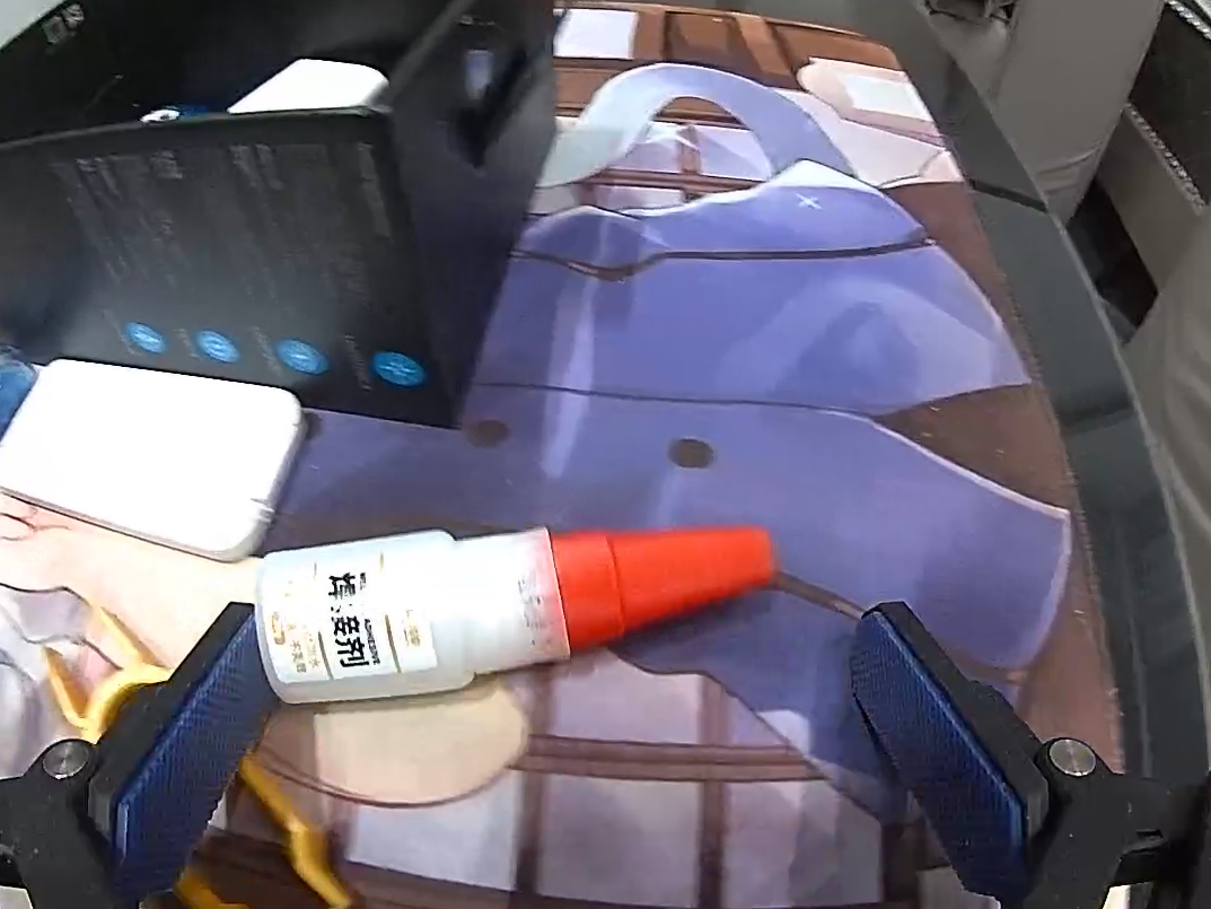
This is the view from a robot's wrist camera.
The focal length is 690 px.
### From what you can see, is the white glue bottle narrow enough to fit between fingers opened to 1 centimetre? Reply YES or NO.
NO.

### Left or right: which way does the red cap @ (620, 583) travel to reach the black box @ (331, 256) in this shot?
left

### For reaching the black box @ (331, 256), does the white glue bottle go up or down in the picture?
up

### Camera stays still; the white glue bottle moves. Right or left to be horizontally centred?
right

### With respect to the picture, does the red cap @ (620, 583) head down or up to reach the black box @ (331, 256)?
up

